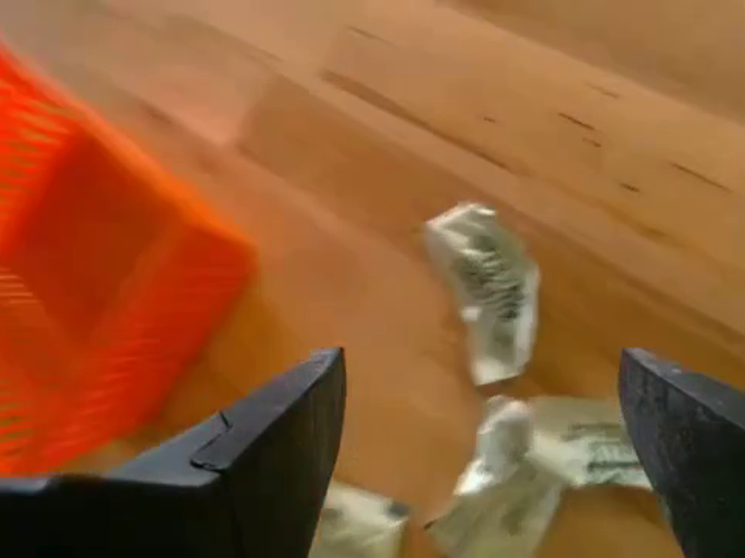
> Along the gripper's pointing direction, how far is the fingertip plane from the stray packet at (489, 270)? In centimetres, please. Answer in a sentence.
Ignoring sideways offset, the stray packet at (489, 270) is ahead of the fingertips along the gripper's axis by 7.1 cm.
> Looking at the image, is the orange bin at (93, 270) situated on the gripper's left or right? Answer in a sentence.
To line up with the orange bin at (93, 270), the gripper must shift left.
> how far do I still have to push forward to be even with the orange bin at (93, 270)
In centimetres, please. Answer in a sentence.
Along where the gripper points, the separation between its tips and the orange bin at (93, 270) is 11.8 cm.
